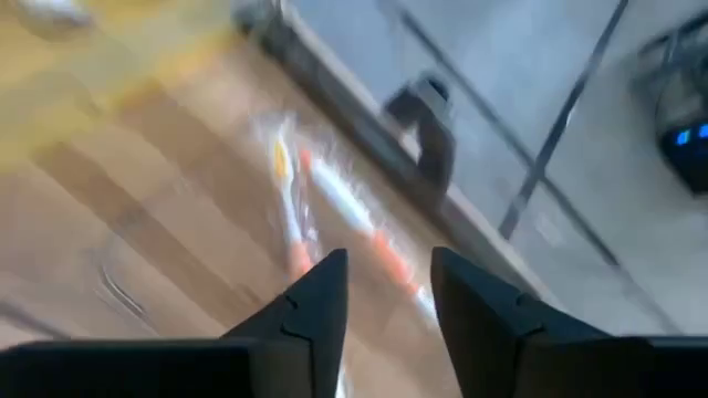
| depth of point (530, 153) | 186.8 cm |
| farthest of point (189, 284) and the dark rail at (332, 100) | The dark rail at (332, 100) |
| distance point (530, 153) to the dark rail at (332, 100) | 187.0 cm |
